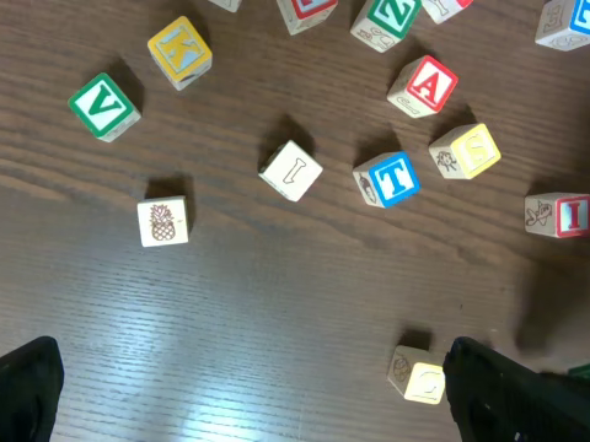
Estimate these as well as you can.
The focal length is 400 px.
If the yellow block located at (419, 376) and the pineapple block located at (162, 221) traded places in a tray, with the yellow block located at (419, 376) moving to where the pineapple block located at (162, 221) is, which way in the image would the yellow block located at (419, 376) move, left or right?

left

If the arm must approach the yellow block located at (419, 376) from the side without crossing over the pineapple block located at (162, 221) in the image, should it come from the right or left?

right

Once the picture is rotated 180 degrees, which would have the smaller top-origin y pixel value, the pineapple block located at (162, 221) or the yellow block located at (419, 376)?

the yellow block

